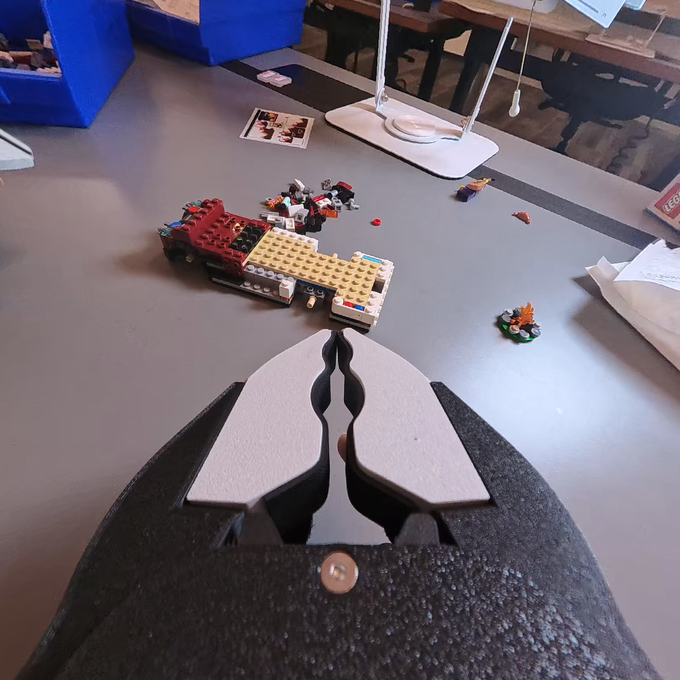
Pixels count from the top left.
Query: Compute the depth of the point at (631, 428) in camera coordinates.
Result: 21.6 centimetres
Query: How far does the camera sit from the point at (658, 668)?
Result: 13.9 centimetres
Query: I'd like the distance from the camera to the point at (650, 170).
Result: 154.8 centimetres
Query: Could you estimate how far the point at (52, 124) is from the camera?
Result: 36.1 centimetres
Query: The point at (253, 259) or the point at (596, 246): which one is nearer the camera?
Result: The point at (253, 259)
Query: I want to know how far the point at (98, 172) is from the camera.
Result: 32.2 centimetres
